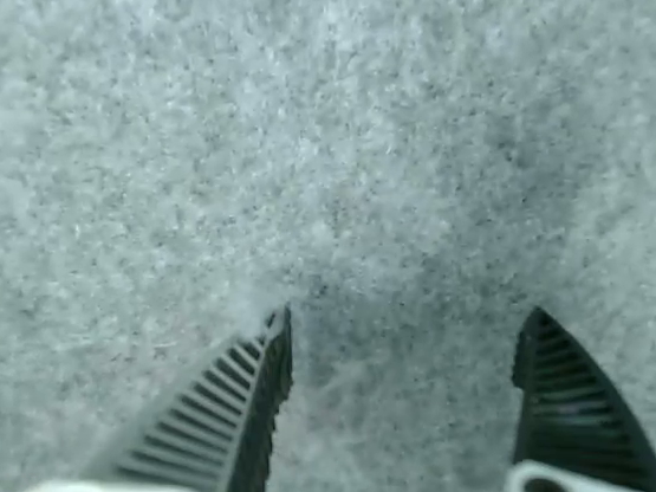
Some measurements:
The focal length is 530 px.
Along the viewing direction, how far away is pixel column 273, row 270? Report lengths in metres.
0.147
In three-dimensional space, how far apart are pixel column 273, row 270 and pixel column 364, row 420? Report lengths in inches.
2.3
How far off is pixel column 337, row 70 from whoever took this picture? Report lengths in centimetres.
13.1
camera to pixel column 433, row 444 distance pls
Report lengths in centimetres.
17.3
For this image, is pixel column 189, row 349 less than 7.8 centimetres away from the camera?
No.
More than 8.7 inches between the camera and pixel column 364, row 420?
No.
